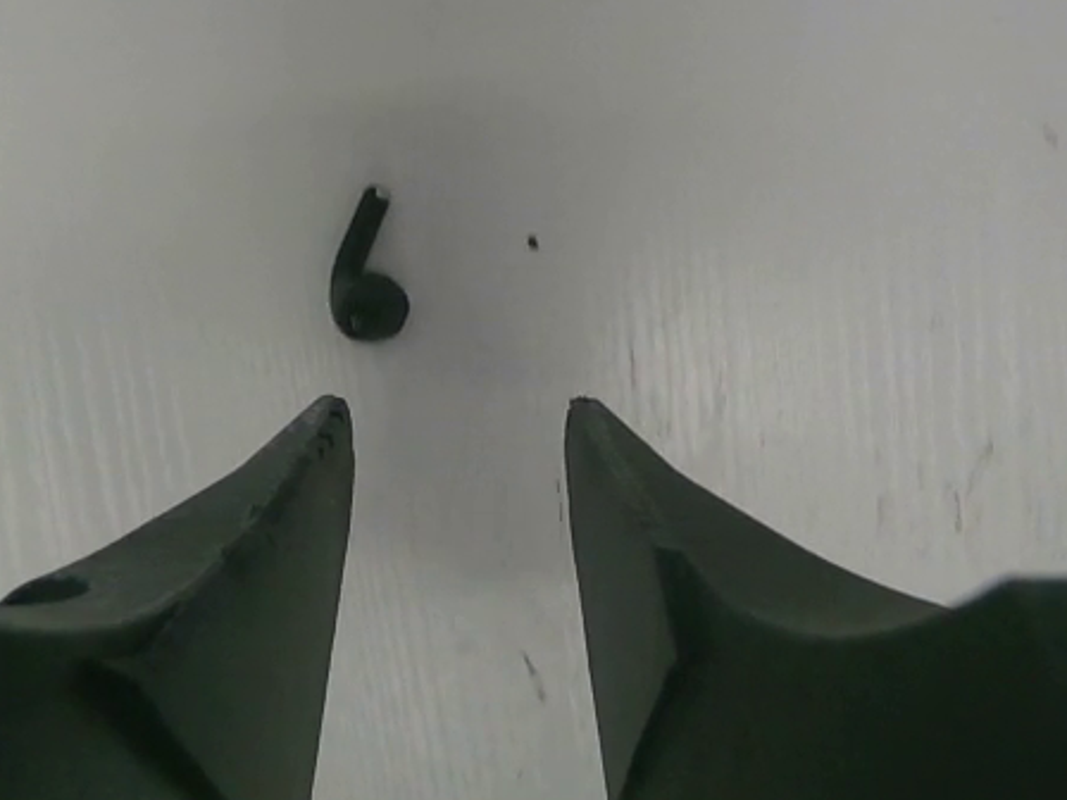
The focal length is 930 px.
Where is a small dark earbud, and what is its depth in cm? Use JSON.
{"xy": [372, 308], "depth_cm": 20.0}
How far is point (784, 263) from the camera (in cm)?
20.1
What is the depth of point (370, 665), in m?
0.211
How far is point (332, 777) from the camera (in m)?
0.214
